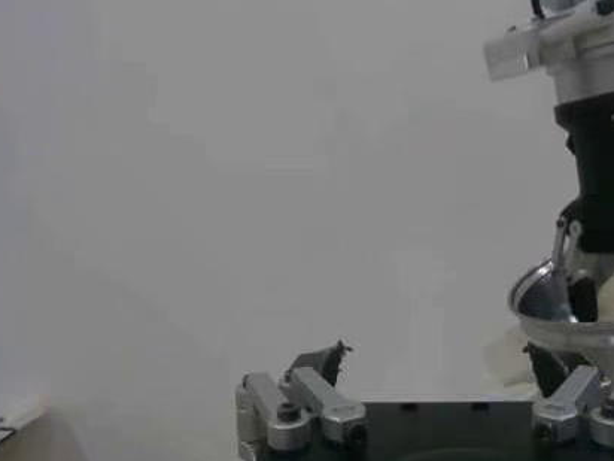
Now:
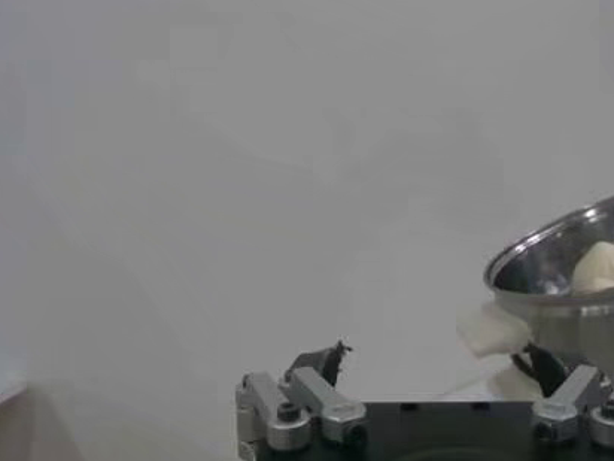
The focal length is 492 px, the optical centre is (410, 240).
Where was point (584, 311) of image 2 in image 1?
[613, 340]
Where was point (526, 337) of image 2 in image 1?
hidden
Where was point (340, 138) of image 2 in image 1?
[356, 159]
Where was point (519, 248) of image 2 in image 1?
[542, 270]
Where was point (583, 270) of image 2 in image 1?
[607, 296]
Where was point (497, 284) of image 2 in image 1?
[520, 309]
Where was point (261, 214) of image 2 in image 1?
[278, 236]
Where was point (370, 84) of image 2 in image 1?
[386, 106]
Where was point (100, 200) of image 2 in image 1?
[119, 224]
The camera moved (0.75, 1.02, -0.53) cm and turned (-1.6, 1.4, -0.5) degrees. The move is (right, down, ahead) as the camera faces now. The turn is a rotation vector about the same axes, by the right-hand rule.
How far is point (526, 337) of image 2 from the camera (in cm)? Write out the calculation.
Same point in image 1: hidden, so can't triangulate
Depth ≈ 35.8 cm
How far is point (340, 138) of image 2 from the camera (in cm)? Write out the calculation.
Same point in image 1: (356, 159)
Lens distortion: small
Without the rotation = (356, 159) rotated by (1.6, -1.4, 0.5) degrees = (344, 144)
Shift in y = 144 - 138 = 6 px, too small to triangulate
Depth ≈ 67.2 cm
